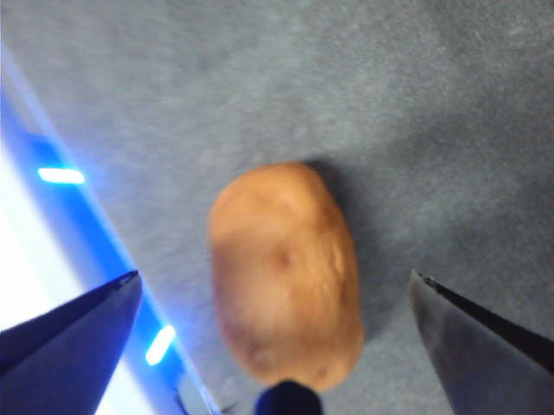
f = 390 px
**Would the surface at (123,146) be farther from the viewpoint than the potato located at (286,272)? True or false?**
True.

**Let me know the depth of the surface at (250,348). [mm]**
Approximately 145 millimetres.

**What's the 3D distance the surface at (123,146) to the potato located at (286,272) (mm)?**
They're about 105 millimetres apart.

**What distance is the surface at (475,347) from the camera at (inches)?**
Depth: 3.1 inches.

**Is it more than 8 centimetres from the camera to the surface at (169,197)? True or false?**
True.

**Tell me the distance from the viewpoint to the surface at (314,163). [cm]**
It's about 18.3 centimetres away.

